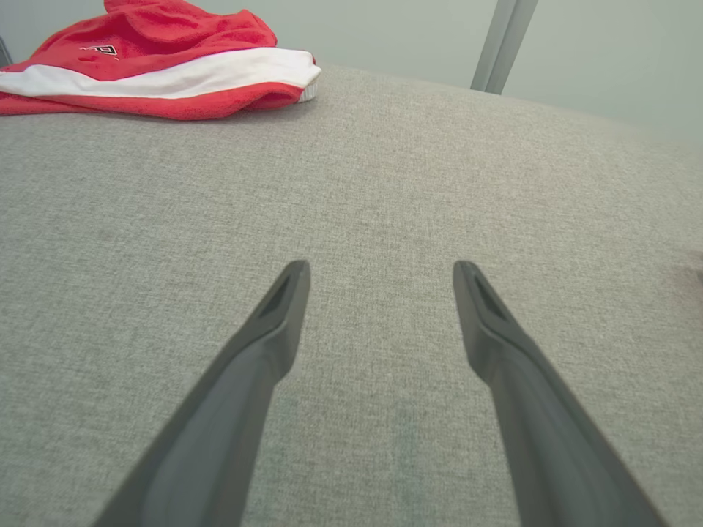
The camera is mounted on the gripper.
(1) Tell which is farther away: the spot at pixel (254,116) or the spot at pixel (567,318).
Solution: The spot at pixel (254,116) is deeper.
(2) The spot at pixel (17,268) or the spot at pixel (82,140): which one is nearer the camera?
Solution: The spot at pixel (17,268) is nearer the lens.
(3) I'm trying to figure out how much farther back the spot at pixel (545,50) is than the spot at pixel (359,358). Any idea? Round it.
Solution: Estimated 49 cm.
